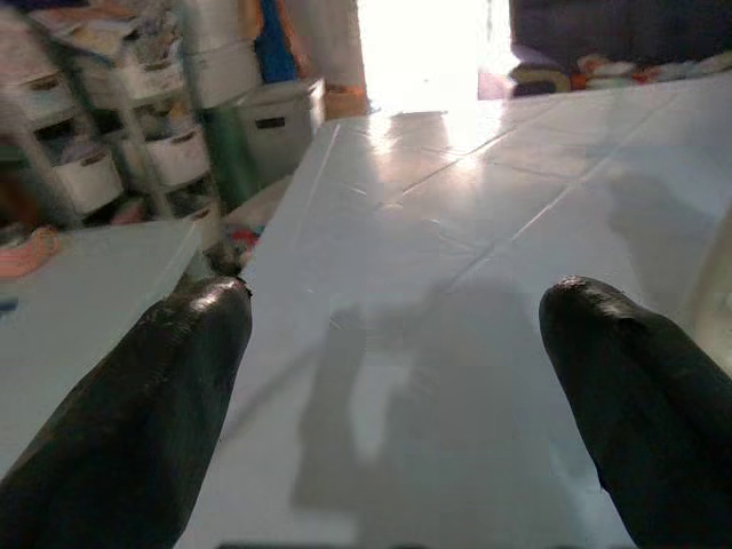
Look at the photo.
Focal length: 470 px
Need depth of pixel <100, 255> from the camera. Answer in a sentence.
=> Pixel <100, 255> has a depth from the camera of 0.913 m.
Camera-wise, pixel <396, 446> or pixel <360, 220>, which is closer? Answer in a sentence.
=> Depth-wise, of pixel <396, 446> and pixel <360, 220>, the nearer is pixel <396, 446>.
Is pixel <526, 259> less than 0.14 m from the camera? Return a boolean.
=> false
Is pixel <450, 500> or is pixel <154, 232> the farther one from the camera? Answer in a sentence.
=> Comparing how far pixel <450, 500> and pixel <154, 232> are from the camera, the farther is pixel <154, 232>.
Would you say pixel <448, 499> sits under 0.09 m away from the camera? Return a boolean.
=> false
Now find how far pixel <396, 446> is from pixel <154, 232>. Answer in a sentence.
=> distance from pixel <154, 232> to pixel <396, 446> is roughly 0.935 m
